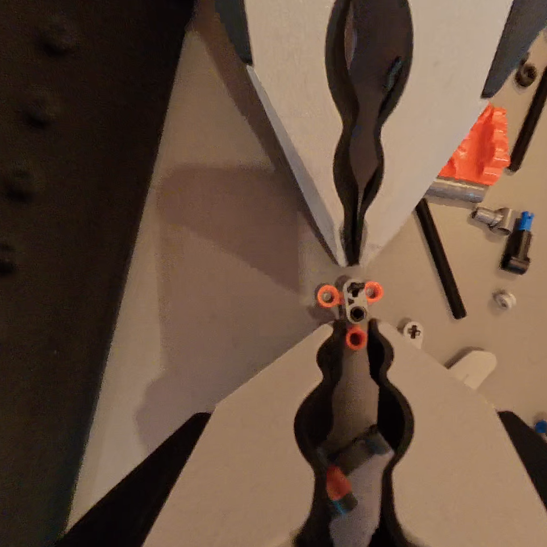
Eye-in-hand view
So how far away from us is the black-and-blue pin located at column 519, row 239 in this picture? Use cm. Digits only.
16.7
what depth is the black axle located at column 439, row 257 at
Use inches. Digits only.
6.6
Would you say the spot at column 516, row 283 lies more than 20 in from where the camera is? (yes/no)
No
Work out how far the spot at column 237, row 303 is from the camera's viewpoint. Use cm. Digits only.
17.0
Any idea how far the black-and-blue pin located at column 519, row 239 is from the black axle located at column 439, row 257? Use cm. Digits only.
3.2
